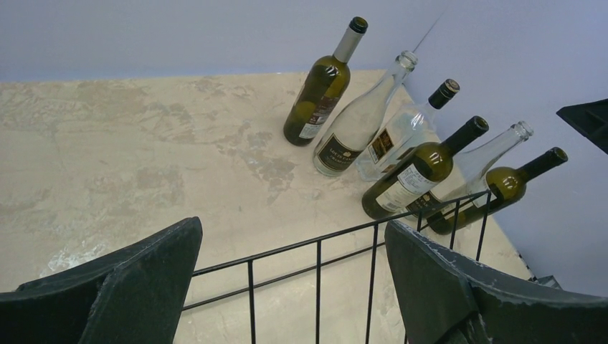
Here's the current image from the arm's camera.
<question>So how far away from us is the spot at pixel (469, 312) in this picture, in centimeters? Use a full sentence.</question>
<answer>The estimated depth of the spot at pixel (469, 312) from the camera is 7.5 cm.</answer>
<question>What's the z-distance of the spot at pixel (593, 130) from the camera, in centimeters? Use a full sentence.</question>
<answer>The z-distance from the camera to the spot at pixel (593, 130) is 39.4 cm.</answer>
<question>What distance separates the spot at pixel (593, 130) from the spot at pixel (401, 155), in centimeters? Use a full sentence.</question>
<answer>The straight-line distance between the spot at pixel (593, 130) and the spot at pixel (401, 155) is 28.9 cm.</answer>
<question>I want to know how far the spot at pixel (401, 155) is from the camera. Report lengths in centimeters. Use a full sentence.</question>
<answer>The spot at pixel (401, 155) appears at a camera distance of 61.9 cm.</answer>
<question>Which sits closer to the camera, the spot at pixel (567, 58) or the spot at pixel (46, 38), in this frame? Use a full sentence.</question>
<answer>Between the spot at pixel (46, 38) and the spot at pixel (567, 58), the nearer to the camera turns out to be the spot at pixel (46, 38).</answer>
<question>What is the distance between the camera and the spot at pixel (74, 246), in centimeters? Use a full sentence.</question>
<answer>The depth at the spot at pixel (74, 246) is 43.9 cm.</answer>
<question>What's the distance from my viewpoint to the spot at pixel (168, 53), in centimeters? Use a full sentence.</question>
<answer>Seen from the camera, the spot at pixel (168, 53) lies at a depth of 62.2 cm.</answer>
